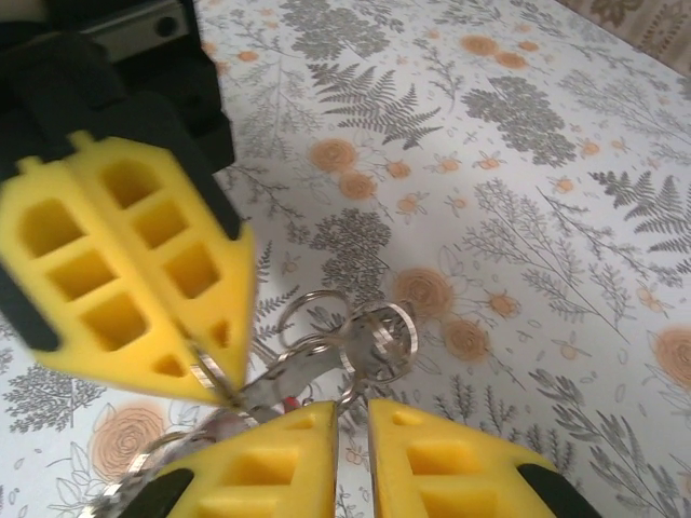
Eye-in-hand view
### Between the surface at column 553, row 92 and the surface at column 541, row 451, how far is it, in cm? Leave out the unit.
34.5

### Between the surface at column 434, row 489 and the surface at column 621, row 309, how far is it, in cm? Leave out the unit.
28.2

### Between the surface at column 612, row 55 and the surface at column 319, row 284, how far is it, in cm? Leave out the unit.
42.8

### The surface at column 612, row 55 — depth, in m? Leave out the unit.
0.458

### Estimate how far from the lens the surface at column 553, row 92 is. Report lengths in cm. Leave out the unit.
41.7

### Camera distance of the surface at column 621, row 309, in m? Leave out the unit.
0.281

